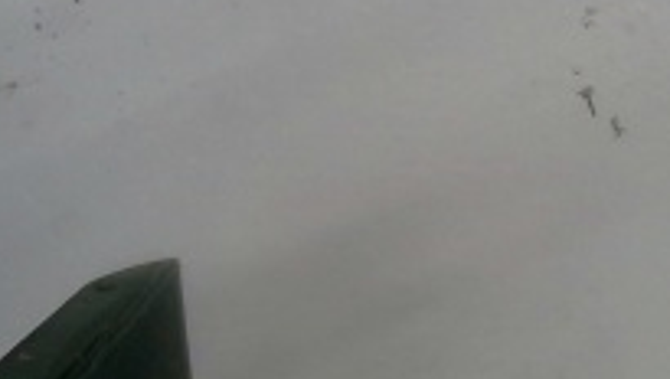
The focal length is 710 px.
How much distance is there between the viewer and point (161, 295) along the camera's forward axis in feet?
0.308

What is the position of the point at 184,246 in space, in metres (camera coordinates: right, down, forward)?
(-0.035, 0.014, 0.170)

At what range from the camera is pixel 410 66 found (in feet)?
0.574

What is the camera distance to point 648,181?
0.579ft

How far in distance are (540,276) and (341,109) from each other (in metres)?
0.064

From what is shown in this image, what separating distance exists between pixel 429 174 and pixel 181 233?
0.200 ft

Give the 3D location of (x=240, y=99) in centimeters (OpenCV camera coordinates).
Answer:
(-2.2, -2.1, 17.3)

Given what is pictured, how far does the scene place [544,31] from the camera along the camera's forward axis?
0.177 m

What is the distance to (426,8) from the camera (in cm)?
17.6

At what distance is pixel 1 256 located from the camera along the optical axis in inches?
6.63

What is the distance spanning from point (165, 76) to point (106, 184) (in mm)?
29

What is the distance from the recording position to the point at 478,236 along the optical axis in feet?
0.570

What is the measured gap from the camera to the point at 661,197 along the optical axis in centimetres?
17.6

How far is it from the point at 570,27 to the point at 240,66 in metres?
0.082

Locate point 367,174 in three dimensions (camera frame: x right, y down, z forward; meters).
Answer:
(0.008, -0.003, 0.173)

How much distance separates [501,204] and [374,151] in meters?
0.034

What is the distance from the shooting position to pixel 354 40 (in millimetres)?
175

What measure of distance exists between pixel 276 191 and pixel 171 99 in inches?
1.27
